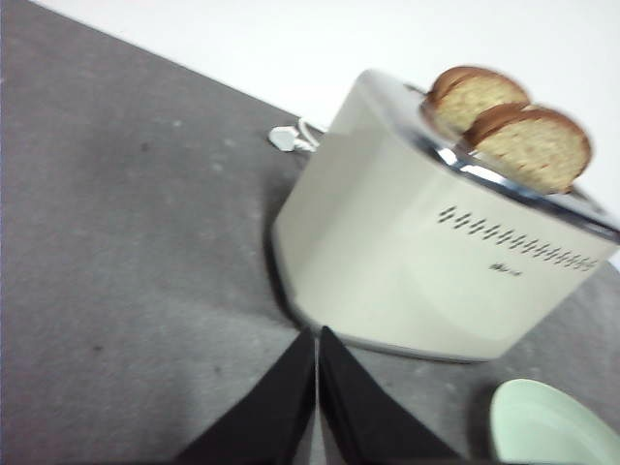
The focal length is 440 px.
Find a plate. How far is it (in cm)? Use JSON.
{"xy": [539, 425], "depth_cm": 41.5}
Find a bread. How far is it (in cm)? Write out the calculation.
Pixel: (466, 91)
Opposite edges: (435, 109), (508, 77)
Span in the image = √((508 − 435)² + (109 − 77)²) = 80 px
Actual span ≈ 6.5 cm
Depth = focal length × actual span ÷ span in the image = 440 × 6.5 ÷ 80 = 35.8 cm
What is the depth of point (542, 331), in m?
0.586
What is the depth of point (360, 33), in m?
0.706
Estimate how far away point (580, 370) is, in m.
0.555
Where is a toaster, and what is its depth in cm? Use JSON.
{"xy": [417, 251], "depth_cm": 29.6}
